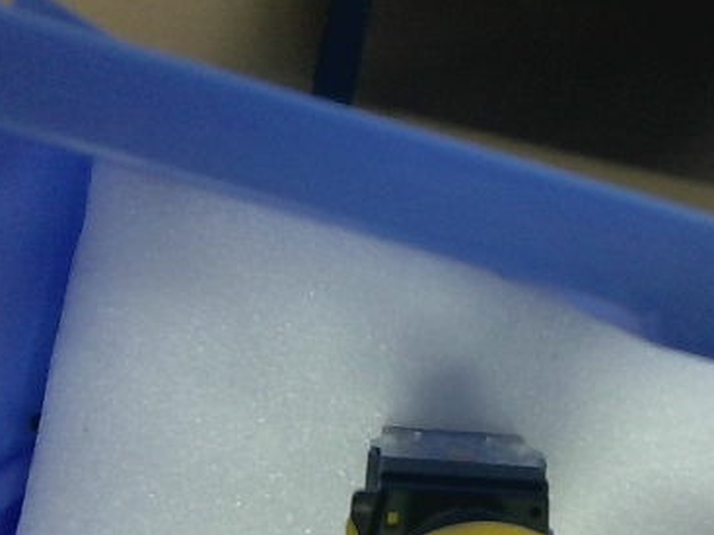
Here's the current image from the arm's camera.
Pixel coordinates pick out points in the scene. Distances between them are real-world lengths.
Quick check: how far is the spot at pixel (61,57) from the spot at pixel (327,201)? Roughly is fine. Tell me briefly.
That's roughly 3 centimeters.
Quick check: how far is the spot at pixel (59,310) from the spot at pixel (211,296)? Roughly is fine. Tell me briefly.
That's roughly 3 centimeters.
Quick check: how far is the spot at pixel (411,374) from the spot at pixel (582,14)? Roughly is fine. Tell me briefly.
That's roughly 10 centimeters.
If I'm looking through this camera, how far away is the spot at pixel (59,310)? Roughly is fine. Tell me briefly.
21 centimeters from the camera.
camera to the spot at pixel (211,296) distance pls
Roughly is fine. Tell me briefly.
Estimated at 20 centimeters.
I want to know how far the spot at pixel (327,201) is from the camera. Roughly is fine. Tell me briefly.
Its depth is about 9 centimeters.
